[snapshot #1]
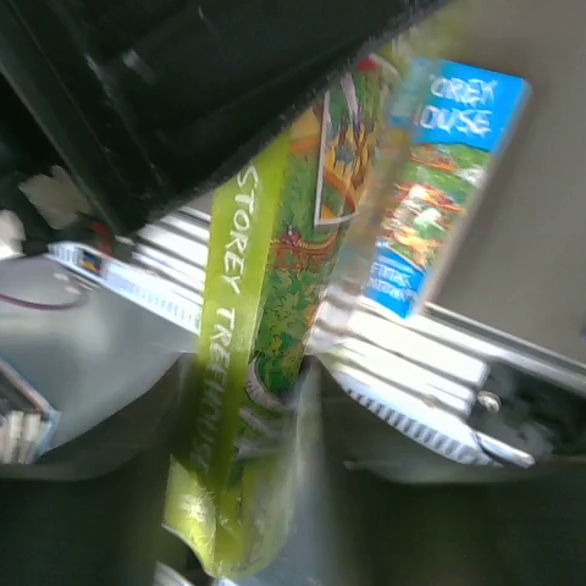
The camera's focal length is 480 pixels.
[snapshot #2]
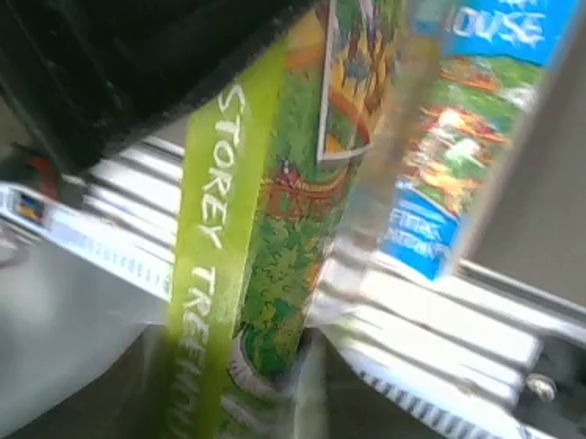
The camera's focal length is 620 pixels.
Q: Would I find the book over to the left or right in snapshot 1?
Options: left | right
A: right
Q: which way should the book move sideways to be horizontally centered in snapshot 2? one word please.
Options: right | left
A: left
